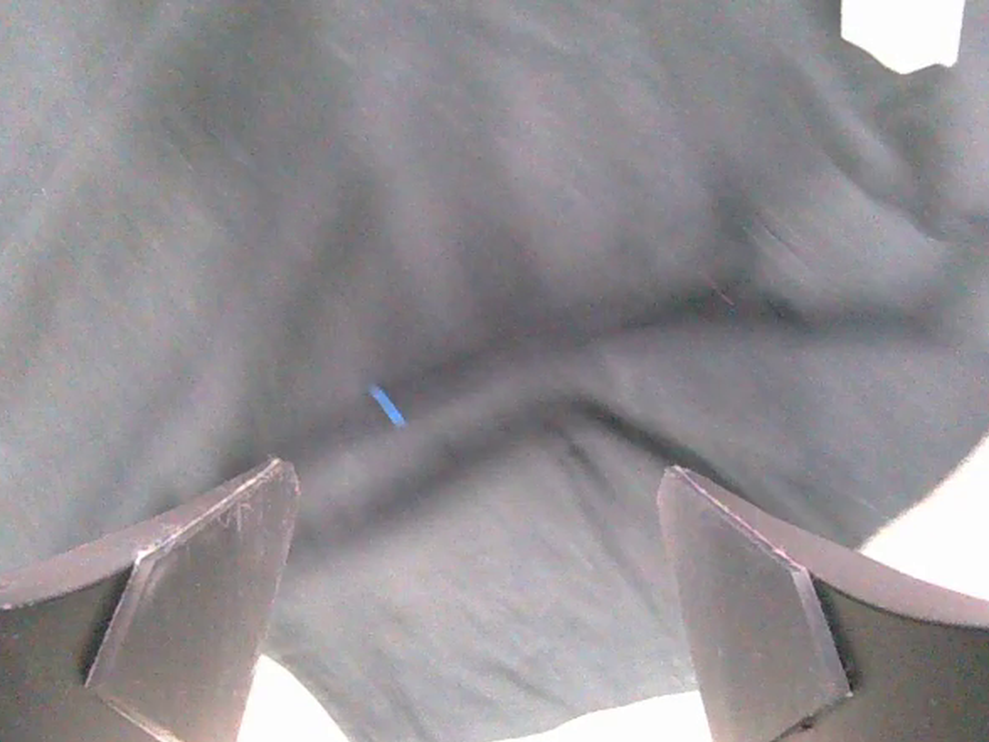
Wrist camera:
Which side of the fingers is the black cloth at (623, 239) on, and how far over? Right by 4.2 cm.
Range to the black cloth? 18.8 cm.
